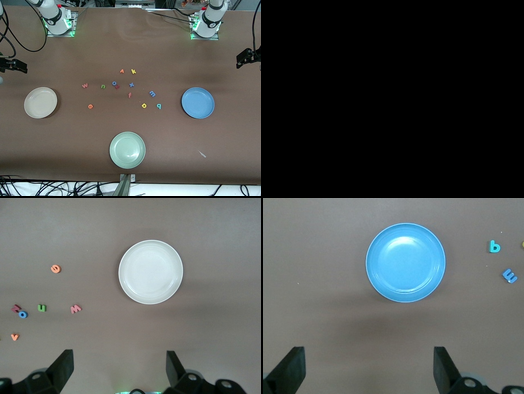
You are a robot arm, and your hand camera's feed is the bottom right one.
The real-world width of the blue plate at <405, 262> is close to 19.8 centimeters.
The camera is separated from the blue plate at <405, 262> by 55.7 centimeters.
